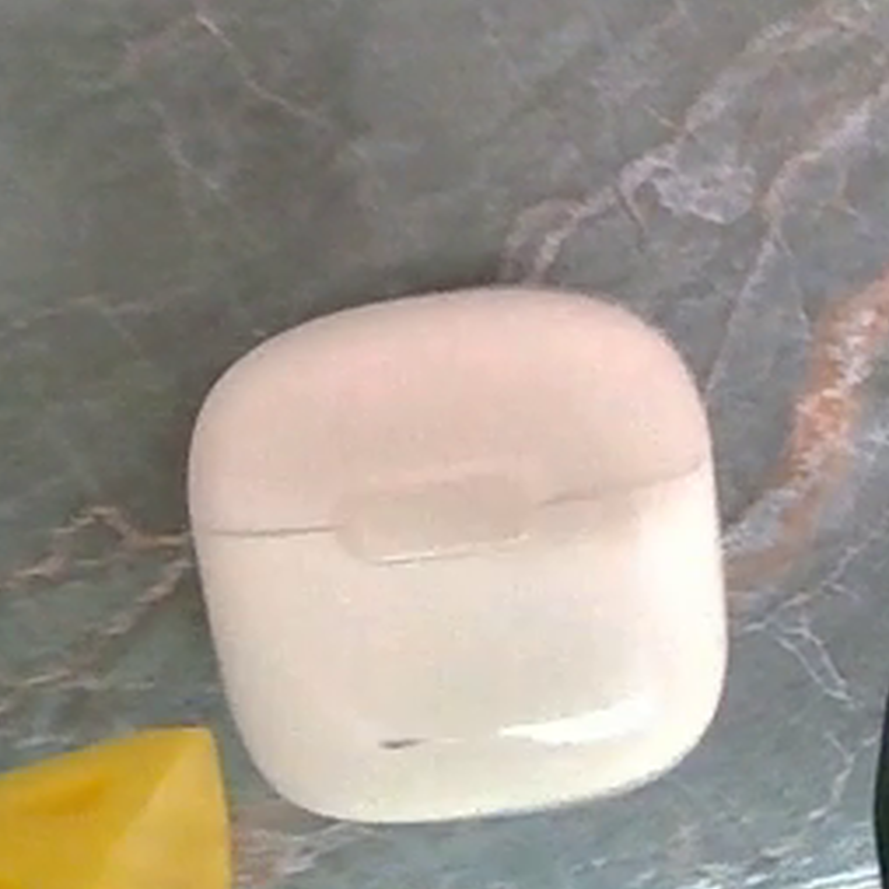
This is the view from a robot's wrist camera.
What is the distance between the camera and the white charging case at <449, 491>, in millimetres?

116 millimetres

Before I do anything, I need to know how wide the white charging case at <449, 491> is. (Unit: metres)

0.045 metres

